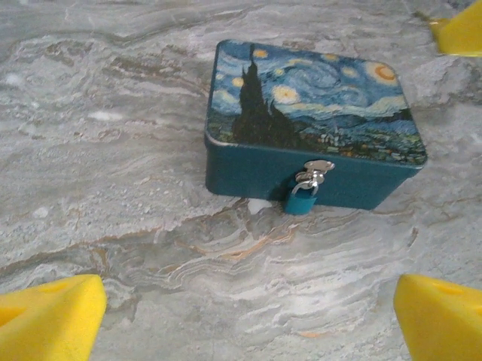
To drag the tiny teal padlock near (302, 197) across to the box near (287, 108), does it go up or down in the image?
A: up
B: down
A
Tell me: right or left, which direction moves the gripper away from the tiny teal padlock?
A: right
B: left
B
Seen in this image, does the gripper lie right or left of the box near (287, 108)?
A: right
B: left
B
